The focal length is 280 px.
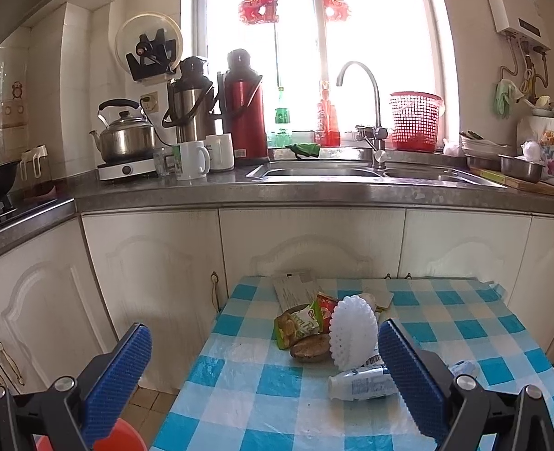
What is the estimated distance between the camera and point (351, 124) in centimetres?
105.0

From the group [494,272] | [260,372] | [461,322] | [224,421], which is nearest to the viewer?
[224,421]

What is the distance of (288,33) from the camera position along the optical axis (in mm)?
1012

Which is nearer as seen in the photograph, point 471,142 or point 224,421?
point 224,421

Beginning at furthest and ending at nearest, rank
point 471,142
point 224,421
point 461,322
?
point 471,142 → point 461,322 → point 224,421

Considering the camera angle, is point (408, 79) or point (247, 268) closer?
point (247, 268)

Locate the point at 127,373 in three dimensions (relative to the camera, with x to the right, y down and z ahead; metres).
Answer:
(-0.054, 0.053, 0.081)

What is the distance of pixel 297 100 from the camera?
1083 millimetres

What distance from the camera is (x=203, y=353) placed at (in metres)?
0.375

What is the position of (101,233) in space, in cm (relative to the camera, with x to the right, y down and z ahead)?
(-46.2, 1.3, 63.5)

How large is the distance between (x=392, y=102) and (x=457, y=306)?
0.769 metres

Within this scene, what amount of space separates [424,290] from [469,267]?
166 mm

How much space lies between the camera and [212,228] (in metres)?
0.598

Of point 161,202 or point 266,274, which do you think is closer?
point 161,202

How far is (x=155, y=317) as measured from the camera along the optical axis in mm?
699

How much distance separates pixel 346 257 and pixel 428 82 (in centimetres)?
97.0

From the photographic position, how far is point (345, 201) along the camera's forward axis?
542mm

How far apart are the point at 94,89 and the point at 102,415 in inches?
49.17

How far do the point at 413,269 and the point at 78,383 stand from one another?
0.642 metres

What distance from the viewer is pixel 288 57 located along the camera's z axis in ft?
3.443

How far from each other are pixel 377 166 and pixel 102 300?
0.978 m

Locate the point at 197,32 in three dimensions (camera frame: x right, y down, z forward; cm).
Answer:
(-34.5, -88.1, 101.0)

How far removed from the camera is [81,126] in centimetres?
87.3
